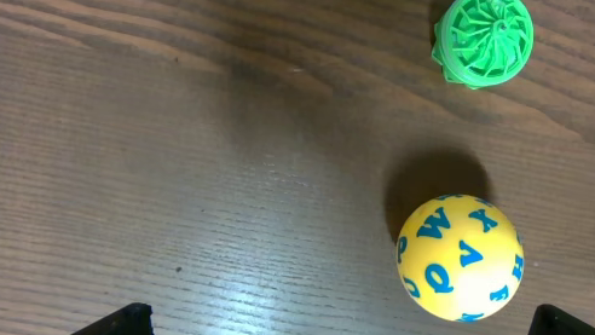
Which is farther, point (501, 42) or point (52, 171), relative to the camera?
point (52, 171)

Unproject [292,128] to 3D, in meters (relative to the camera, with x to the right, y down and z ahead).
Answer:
(-0.003, -0.022, 0.231)

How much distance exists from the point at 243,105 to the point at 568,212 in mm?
214

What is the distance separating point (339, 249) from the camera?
23.5 centimetres

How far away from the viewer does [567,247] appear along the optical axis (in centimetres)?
23.5

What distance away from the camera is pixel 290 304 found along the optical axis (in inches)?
9.29

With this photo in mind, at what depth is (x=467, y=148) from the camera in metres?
0.23

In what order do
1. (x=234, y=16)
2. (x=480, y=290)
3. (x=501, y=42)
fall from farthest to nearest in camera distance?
1. (x=234, y=16)
2. (x=501, y=42)
3. (x=480, y=290)

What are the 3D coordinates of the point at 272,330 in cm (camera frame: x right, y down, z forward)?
(-1.5, 9.9, 23.7)

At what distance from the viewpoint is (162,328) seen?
0.775 ft

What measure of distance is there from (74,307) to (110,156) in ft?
0.30

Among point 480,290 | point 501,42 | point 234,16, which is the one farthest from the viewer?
point 234,16

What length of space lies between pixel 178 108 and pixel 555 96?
22.7cm

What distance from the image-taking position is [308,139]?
0.23 m

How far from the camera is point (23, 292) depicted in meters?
0.23

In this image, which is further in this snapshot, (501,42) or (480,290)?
(501,42)

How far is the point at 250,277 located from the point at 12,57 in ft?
0.58

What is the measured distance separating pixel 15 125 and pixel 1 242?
6.6 centimetres

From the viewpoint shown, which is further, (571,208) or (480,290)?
(571,208)

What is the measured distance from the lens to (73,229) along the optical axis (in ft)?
0.77

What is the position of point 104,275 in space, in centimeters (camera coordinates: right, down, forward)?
(-11.1, 6.2, 23.5)

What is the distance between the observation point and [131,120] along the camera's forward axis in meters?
0.23
